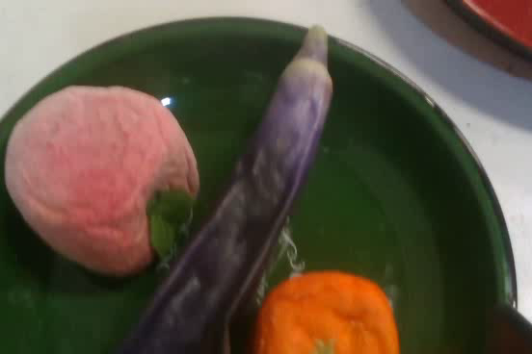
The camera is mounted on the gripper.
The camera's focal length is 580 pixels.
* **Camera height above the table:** 245 millimeters
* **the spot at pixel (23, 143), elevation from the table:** 55 millimeters
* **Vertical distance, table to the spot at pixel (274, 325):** 46 millimeters
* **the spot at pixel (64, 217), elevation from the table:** 54 millimeters
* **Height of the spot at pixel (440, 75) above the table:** 0 millimeters
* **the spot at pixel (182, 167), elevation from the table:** 41 millimeters
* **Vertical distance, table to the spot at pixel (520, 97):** 0 millimeters
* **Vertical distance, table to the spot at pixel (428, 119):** 30 millimeters
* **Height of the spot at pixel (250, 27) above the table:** 30 millimeters
